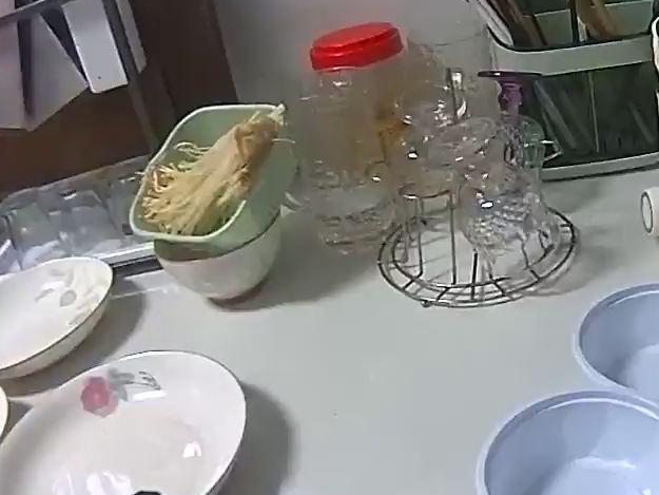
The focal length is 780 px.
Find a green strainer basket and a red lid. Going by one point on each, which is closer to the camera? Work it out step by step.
Green strainer basket: at (264, 212), depth ≈ 62.0 cm
Red lid: at (357, 45), depth ≈ 70.3 cm
Compare the depths: 62.0 < 70.3
Answer: green strainer basket
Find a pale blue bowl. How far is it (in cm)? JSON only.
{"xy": [585, 479], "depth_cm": 44.5}
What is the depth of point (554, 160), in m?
0.74
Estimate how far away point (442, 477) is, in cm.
46.8
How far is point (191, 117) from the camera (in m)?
0.68
